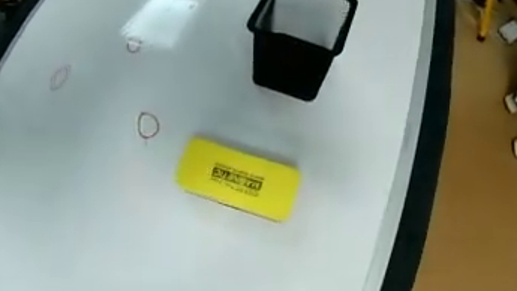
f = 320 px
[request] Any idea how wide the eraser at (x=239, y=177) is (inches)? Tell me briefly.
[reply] Width-wise, the eraser at (x=239, y=177) comes in at 2.0 in.
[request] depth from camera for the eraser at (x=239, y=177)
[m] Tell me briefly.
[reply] From the lens, the eraser at (x=239, y=177) is about 0.275 m away.
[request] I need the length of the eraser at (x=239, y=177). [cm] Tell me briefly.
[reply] Taking its longest dimension, the eraser at (x=239, y=177) measures about 11.0 cm.
